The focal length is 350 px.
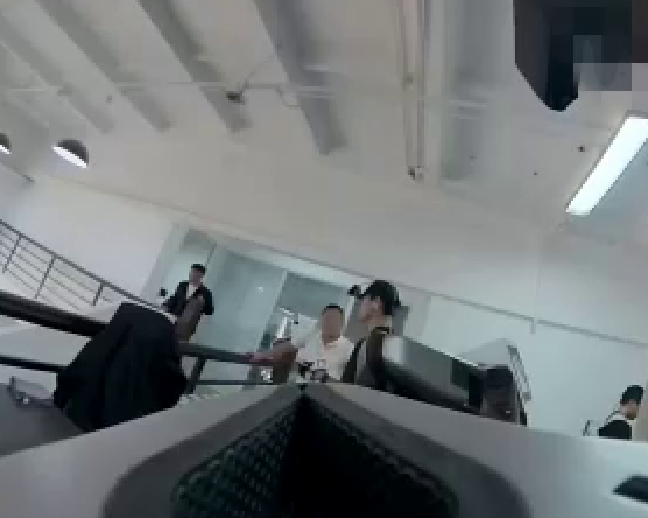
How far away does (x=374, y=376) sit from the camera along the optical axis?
0.811ft

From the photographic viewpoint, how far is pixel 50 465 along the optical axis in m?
0.06

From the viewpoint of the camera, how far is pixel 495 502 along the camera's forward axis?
0.06m

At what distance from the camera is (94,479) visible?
0.193 feet

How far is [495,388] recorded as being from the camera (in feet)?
0.94

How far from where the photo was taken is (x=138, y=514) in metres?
0.05

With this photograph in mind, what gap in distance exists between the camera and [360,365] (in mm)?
260

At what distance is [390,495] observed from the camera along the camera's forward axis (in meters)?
0.08

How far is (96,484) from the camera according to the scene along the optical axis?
5.8cm
